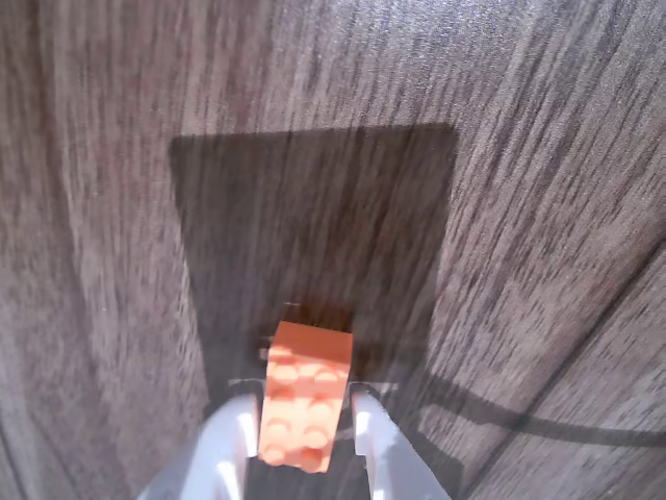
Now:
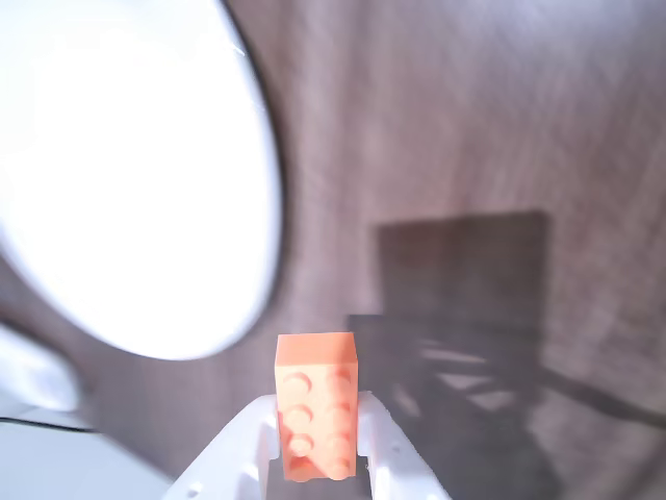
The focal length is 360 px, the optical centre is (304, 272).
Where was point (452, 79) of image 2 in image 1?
out of view
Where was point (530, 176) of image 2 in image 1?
[349, 54]
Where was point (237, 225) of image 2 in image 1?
out of view
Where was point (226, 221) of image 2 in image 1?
out of view
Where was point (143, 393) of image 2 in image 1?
out of view
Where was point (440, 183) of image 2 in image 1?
[217, 63]
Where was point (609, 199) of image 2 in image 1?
[459, 97]
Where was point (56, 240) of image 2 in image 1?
out of view
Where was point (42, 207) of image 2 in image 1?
out of view
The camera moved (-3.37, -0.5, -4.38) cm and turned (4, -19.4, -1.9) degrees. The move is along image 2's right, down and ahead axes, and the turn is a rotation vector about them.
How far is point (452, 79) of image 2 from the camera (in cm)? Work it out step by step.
Match in image 1: out of view, so can't triangulate
Estimated depth ≈ 10.0 cm
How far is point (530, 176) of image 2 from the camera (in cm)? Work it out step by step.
Match in image 1: (349, 54)
Lens distortion: small
Corrected for the turn = (349, 54) rotated by (-4, 19.4, 1.9) degrees = (487, 70)
Parallax in y = 70 - 176 = -106 px
Pixels from centre = 70 - 272 = -202 px
Depth = (focal length × move down - pixels from centre × move ahead) / parallax = (360 × (-0.5) - (-202) × (-4.38)) / (-106) = (-180 - 884.76) / (-106) = -1064.76 / (-106) = 10.0 cm
